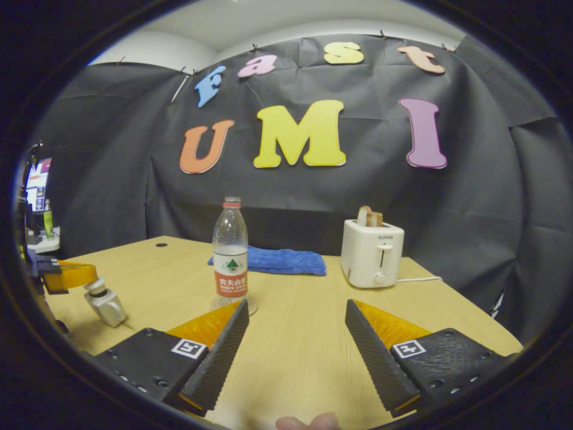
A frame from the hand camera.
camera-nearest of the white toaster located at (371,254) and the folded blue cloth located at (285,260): the white toaster
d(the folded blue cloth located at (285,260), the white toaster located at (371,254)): 11 in
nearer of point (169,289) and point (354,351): point (354,351)
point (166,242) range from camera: 31 in
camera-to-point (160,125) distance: 40 in
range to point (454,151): 17 in
